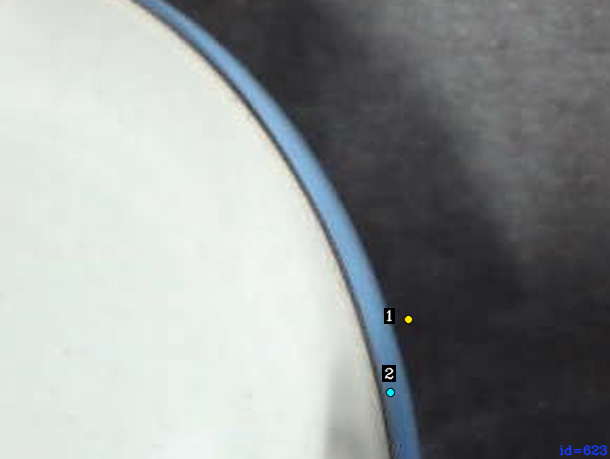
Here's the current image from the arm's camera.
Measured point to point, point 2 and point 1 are 1.2 inches apart.
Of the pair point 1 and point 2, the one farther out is point 1.
